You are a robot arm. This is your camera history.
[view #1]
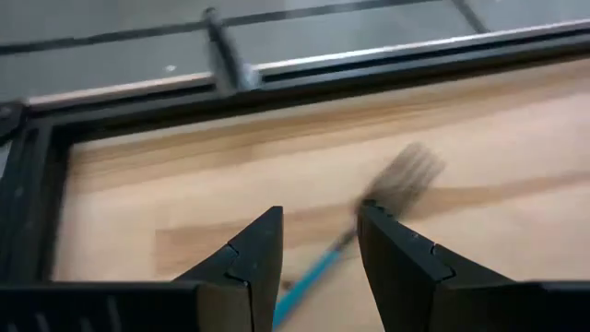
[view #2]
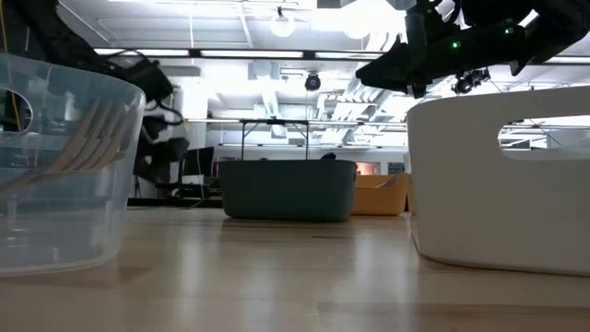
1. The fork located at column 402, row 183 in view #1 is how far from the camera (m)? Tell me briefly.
0.181 m, roughly.
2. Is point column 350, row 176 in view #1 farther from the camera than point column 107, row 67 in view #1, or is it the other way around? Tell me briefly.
Point column 107, row 67 in view #1 is further.
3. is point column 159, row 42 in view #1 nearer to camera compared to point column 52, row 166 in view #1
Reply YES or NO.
NO.
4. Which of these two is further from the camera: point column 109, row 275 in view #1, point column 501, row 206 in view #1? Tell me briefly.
That's point column 501, row 206 in view #1.
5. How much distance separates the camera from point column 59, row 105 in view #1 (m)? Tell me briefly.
The camera is 0.177 m from point column 59, row 105 in view #1.
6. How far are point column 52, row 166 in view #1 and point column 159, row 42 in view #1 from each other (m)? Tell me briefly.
It's about 1.344 m.
